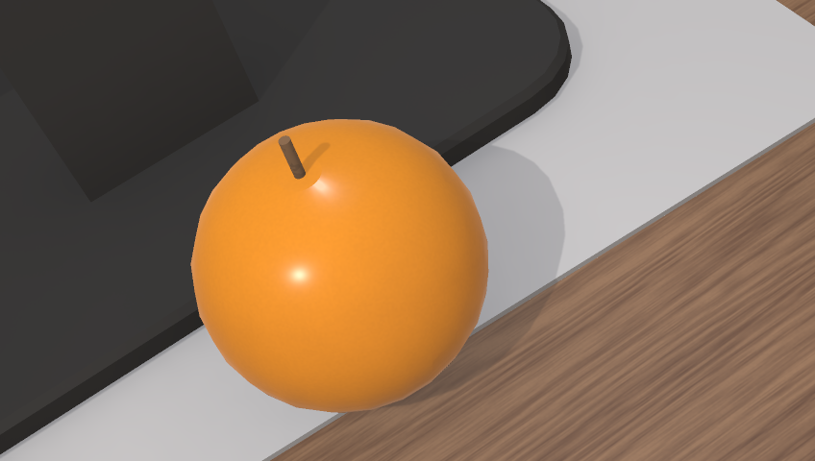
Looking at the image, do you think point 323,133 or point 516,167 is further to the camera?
point 516,167

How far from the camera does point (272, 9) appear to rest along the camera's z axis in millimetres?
363

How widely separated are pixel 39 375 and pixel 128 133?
7.0 cm

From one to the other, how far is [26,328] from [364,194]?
0.116 m

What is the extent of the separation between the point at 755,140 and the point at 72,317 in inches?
7.04

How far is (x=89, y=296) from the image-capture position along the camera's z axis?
11.92 inches

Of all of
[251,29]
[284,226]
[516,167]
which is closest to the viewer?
[284,226]

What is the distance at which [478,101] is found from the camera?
0.314 metres

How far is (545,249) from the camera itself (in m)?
0.290

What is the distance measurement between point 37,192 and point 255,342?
0.126 m

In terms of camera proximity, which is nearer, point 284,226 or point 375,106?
point 284,226

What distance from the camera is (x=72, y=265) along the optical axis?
312mm

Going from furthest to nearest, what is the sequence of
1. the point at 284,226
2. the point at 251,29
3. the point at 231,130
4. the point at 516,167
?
the point at 251,29 → the point at 231,130 → the point at 516,167 → the point at 284,226

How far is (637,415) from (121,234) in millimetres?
145

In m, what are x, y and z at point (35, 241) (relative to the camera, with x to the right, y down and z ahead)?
(-0.102, 0.003, 0.321)

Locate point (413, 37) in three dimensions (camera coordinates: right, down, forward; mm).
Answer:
(2, -55, 338)

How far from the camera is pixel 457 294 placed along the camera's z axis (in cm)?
24.2

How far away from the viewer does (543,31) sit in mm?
326

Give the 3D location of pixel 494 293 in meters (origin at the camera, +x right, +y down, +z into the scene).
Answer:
(0.021, 0.015, 0.285)

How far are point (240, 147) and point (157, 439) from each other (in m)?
0.087

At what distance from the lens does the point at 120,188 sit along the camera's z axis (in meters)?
0.326

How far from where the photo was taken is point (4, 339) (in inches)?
11.82
